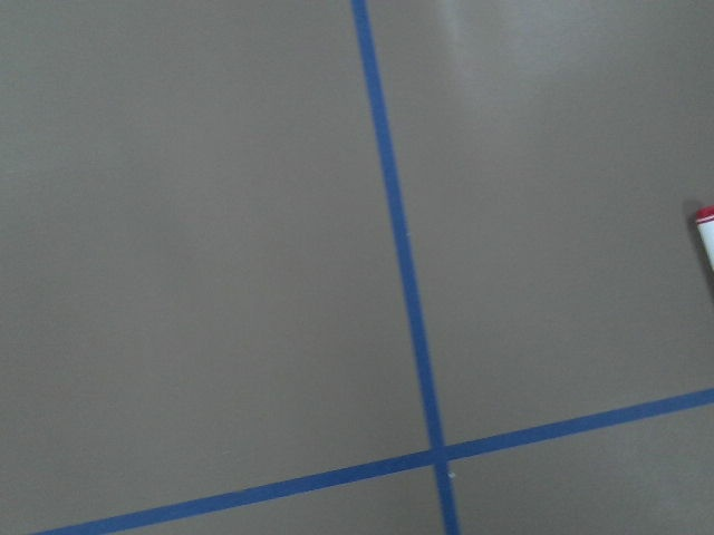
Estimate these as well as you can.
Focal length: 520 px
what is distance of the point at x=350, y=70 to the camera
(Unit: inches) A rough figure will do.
13
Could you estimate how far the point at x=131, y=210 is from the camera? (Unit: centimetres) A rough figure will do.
34
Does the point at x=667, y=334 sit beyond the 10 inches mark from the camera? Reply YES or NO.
YES
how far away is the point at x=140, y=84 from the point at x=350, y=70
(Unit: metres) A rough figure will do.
0.14
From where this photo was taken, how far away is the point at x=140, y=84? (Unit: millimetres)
336
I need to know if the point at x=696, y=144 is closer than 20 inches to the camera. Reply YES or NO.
YES
